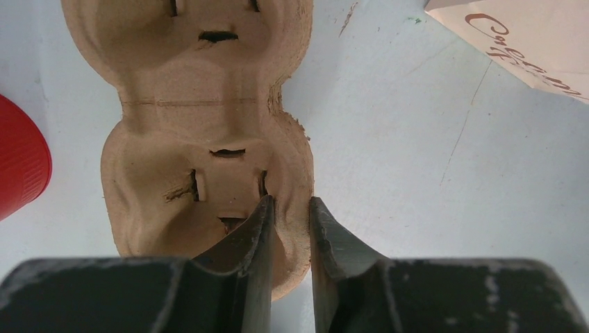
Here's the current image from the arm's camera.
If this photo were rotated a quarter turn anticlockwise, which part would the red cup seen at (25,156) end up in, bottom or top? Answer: Bottom
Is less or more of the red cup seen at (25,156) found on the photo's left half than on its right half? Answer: More
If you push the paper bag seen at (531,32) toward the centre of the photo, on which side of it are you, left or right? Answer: Right
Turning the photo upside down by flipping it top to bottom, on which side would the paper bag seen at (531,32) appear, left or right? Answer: Right
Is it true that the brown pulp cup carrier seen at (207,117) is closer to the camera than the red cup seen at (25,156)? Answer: Yes
